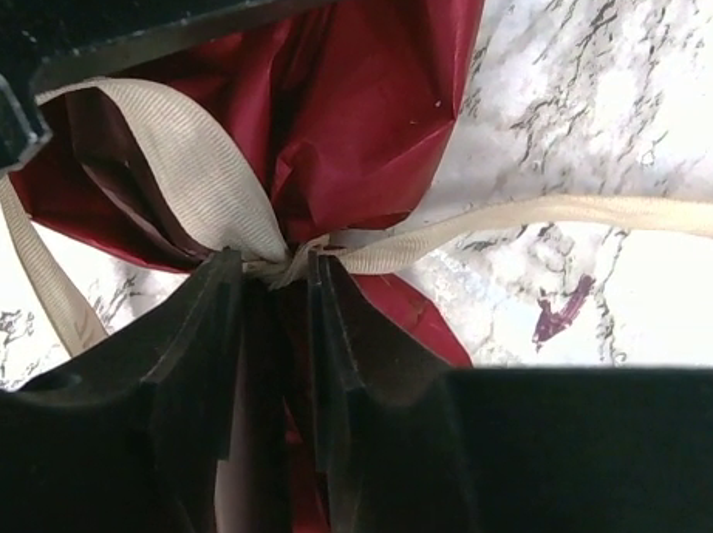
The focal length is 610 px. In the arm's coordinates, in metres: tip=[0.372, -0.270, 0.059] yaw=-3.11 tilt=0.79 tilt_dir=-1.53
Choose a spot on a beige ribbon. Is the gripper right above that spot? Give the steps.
Beige ribbon: pixel (206, 179)
Spot straight below the gripper: (274, 268)
Offset right in the picture: about -0.015 m
Offset up in the picture: about 0.022 m
Picture right, in the arm's axes = (cos(yaw), sin(yaw)) = (cos(-3.11), sin(-3.11)) = (-1.000, -0.032)
Picture up, in the arm's axes = (-sin(yaw), cos(yaw)) = (0.032, -1.000)
Move = offset right * picture right + offset up * picture up = -0.015 * (-1.000, -0.032) + 0.022 * (0.032, -1.000) = (0.016, -0.022) m
New position = tip + move = (0.372, -0.270) + (0.016, -0.022) = (0.388, -0.292) m
Length of the move = sqrt(0.016^2 + (-0.022)^2) = 0.027 m
Lined up (within 0.02 m)? 0.027 >= 0.02, so no
